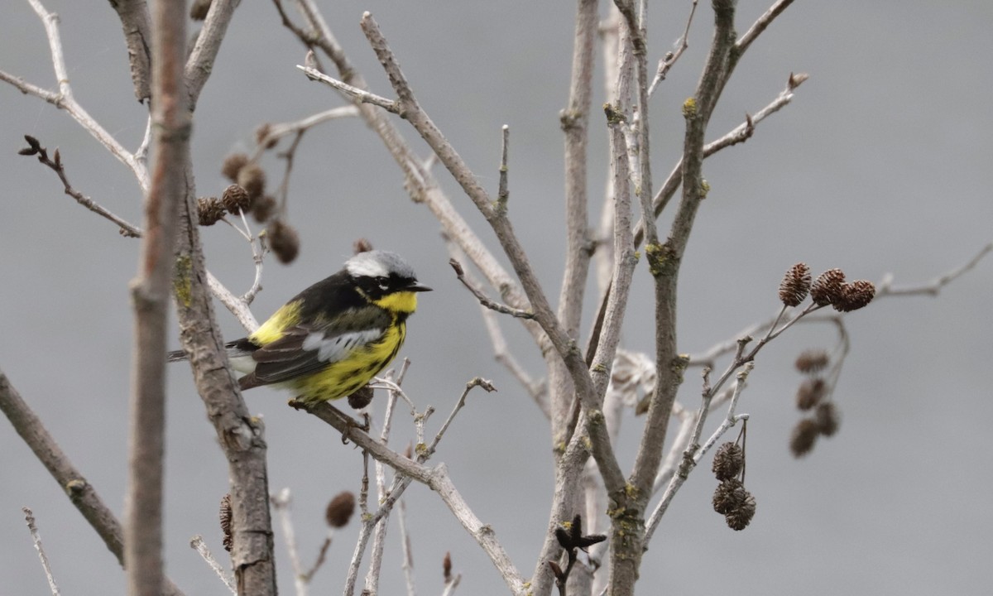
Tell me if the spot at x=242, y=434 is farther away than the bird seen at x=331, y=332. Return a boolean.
false
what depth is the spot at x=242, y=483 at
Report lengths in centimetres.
Close to 37.1 cm.
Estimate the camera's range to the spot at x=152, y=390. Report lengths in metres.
Approximately 0.317 m.
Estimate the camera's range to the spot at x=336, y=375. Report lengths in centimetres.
It's roughly 62.3 cm from the lens.
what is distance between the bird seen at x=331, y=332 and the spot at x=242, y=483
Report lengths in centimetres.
Roughly 27.1 cm in a straight line.
